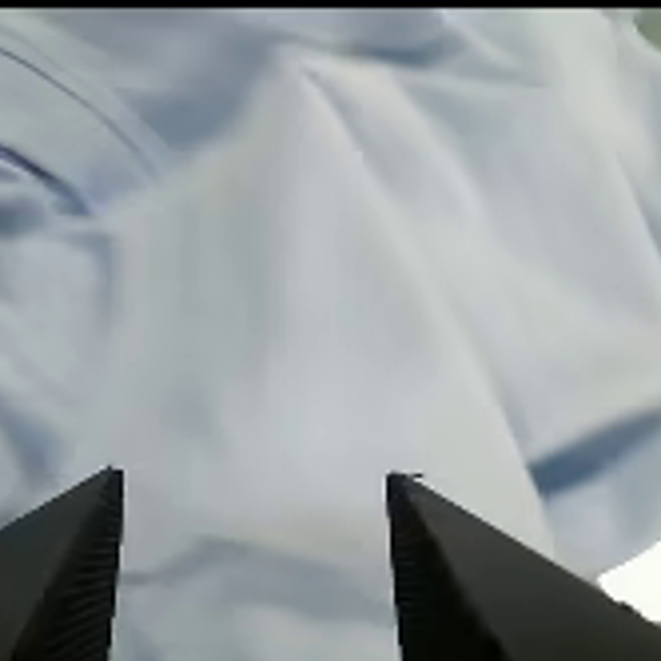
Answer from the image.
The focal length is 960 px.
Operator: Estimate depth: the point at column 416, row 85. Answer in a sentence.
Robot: In this image, the depth of the point at column 416, row 85 is roughly 324 millimetres.
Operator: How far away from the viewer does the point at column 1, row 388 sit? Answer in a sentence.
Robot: The point at column 1, row 388 lies at roughly 269 millimetres from the camera.
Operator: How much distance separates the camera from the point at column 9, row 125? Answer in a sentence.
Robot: The camera is separated from the point at column 9, row 125 by 266 millimetres.
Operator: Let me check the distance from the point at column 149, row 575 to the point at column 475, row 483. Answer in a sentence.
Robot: The real-world distance between the point at column 149, row 575 and the point at column 475, row 483 is approximately 121 millimetres.
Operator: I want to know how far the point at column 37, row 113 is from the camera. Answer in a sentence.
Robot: In camera coordinates, the point at column 37, row 113 has a depth of 269 millimetres.
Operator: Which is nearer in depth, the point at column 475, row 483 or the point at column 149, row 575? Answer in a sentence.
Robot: Of the point at column 149, row 575 and the point at column 475, row 483, the one nearer the lens is the point at column 149, row 575.
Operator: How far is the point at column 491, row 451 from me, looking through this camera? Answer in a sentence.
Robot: Measured from the camera, the point at column 491, row 451 is 344 millimetres away.
